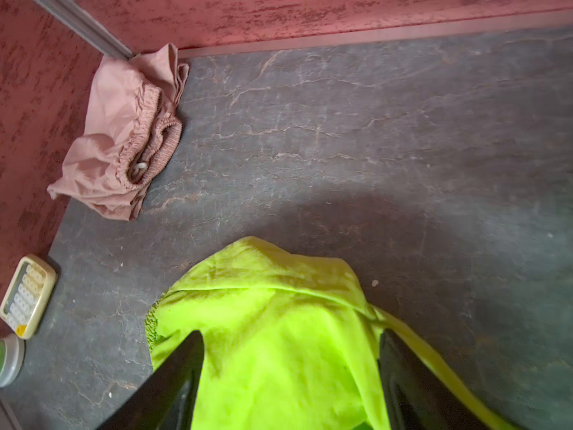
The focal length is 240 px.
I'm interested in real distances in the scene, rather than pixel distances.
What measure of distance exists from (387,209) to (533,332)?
0.148 m

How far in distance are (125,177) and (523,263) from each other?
0.520m

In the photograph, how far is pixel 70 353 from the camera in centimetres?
43.3

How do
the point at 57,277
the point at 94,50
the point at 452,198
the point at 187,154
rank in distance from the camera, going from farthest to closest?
the point at 94,50, the point at 57,277, the point at 187,154, the point at 452,198

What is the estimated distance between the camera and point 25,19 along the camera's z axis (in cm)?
46.6

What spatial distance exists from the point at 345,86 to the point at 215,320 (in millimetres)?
301

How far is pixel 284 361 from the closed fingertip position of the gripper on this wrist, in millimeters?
68

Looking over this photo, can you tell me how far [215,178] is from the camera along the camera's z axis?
0.379 meters

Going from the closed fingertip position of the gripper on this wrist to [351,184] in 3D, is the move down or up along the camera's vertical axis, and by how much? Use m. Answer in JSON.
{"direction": "up", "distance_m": 0.082}

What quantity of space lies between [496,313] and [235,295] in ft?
0.733

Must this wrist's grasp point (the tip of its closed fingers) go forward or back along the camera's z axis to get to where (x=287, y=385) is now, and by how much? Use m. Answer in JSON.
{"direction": "forward", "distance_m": 0.055}

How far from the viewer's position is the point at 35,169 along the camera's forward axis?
20.70 inches

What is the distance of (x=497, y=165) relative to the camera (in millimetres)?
231

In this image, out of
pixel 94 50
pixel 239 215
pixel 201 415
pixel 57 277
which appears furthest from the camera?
pixel 94 50

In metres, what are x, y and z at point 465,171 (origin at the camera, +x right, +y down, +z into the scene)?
(0.180, -0.041, 0.241)

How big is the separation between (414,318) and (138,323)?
0.388 metres

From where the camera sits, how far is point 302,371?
14.9cm

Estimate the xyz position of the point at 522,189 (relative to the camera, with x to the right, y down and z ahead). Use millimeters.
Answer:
(217, -22, 220)

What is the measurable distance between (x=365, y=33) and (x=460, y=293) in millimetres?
318

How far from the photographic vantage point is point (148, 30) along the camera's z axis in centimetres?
50.4

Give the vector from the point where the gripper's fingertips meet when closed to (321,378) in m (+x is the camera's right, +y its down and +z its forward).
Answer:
(0.022, 0.044, 0.052)

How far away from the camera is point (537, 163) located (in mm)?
219

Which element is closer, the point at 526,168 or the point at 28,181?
the point at 526,168

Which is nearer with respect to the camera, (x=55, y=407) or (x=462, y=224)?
(x=462, y=224)

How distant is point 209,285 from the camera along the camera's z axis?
209 millimetres

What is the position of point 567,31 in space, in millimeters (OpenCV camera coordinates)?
(273, -168, 229)

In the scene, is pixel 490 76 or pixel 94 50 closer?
pixel 490 76
